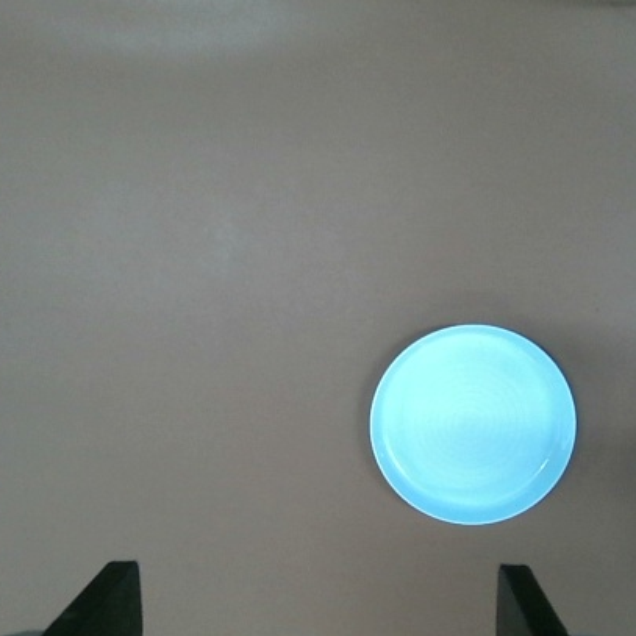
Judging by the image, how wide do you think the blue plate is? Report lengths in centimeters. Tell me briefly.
My estimate is 18.6 centimetres.

